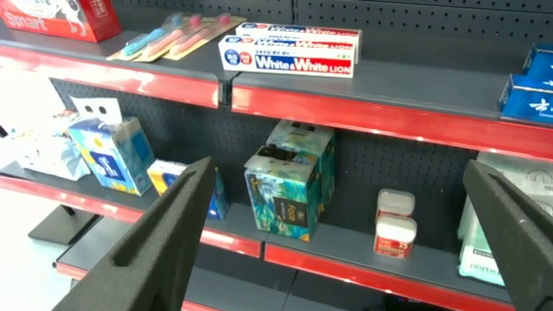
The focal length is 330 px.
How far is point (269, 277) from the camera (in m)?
1.023
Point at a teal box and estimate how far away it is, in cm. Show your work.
Location: (281, 173)
Opposite edges: (249, 194), (319, 194)
Span in pixels = 319 - 249 = 70 px
Actual span ~ 14.4 cm
Depth = focal length * actual span / span in pixels = 330 * 14.4 / 70 = 67.9 cm
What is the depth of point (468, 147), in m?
0.422
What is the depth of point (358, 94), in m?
0.444
